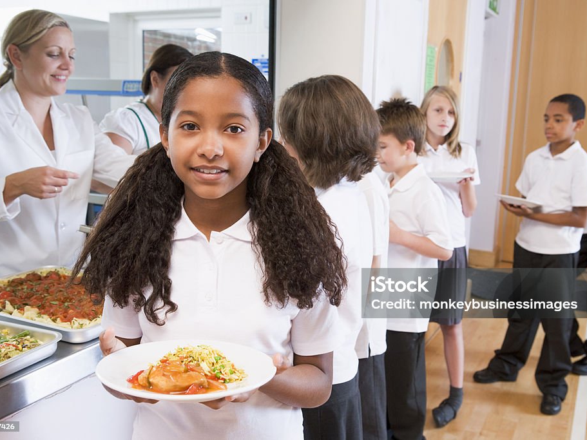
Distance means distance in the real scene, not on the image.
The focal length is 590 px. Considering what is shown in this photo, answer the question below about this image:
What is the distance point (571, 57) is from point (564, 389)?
12.0 feet

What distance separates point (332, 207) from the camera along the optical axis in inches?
61.4

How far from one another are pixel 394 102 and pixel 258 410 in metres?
1.64

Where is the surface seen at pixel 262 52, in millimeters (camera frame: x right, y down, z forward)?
(-143, -778, 2745)

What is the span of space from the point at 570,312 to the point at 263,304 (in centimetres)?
252

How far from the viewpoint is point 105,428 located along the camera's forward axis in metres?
1.59

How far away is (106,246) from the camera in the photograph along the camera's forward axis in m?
1.05

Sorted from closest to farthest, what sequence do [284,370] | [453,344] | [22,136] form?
[284,370] → [22,136] → [453,344]

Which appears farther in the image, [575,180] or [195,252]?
[575,180]

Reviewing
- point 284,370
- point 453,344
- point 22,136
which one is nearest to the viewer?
point 284,370

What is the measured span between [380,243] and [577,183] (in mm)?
1640

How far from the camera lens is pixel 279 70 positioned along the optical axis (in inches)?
108

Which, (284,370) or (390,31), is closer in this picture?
(284,370)

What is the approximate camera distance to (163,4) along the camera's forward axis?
9.46ft

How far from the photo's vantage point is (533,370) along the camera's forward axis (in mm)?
3495

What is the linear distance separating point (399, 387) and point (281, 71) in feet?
4.89

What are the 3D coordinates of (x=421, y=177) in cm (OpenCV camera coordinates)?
(50, -17, 232)

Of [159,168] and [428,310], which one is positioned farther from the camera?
[428,310]

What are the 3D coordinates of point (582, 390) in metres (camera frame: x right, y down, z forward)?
(1.59, 0.93, 3.24)

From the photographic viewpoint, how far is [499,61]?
5.44 metres

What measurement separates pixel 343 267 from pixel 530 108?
5178 millimetres

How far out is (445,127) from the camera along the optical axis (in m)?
3.05

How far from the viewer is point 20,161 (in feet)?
6.22
